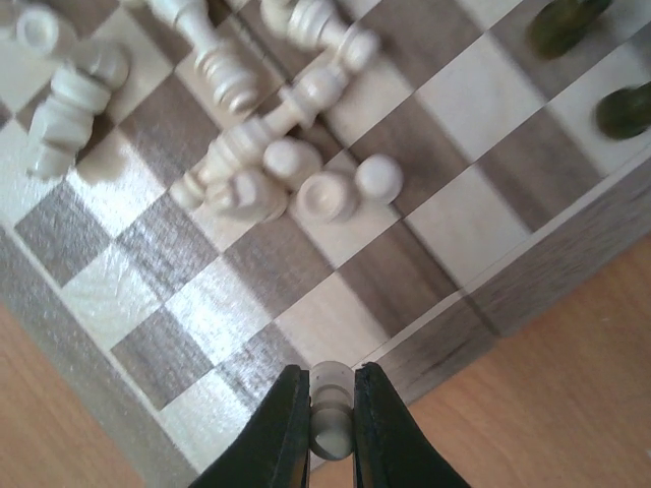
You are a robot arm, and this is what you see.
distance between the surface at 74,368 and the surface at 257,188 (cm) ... 11.5
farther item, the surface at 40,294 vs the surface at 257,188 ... surface at 40,294
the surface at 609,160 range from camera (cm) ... 12.7
